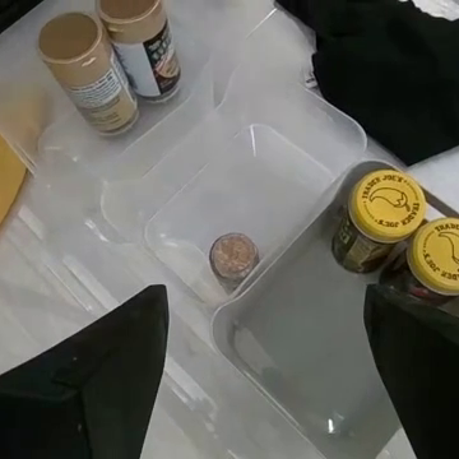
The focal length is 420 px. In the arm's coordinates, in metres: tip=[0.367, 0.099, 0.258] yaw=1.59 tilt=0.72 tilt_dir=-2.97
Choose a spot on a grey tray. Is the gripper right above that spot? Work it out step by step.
Grey tray: pixel (307, 344)
Spot straight below the gripper: (285, 359)
Error right in the image ≈ 0.019 m
Error up in the image ≈ 0.012 m
Image right, in the arm's axes = (cos(yaw), sin(yaw)) = (cos(1.59), sin(1.59)) = (-0.019, 1.000)
Image up, in the arm's axes = (-sin(yaw), cos(yaw)) = (-1.000, -0.019)
Move = error right × image right + error up × image up = 0.019 × (-0.019, 1.000) + 0.012 × (-1.000, -0.019) = (-0.012, 0.019) m
New position = tip + move = (0.367, 0.099) + (-0.012, 0.019) = (0.355, 0.118) m
Length of the move = √((-0.012)² + 0.019²) = 0.022 m
Lined up (within 0.02 m)? 0.022 ≥ 0.02, so no
